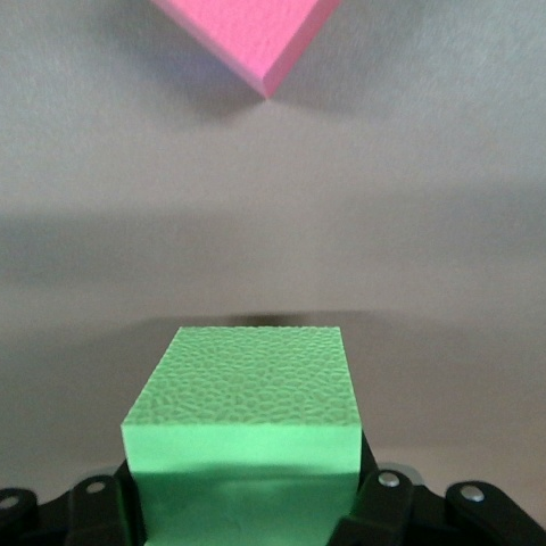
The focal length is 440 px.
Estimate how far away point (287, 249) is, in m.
0.191
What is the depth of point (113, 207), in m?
0.183
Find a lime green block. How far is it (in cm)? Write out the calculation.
Pixel: (241, 431)
Edges: (123, 436), (360, 436)
Size in the image = 360 - 123 = 237 px
True size: about 5.9 cm
Distance = focal length * true size / size in the image = 440 * 5.9 / 237 = 11.0 cm
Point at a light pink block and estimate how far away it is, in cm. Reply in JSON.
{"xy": [258, 36], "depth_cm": 11.6}
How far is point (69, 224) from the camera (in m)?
0.186
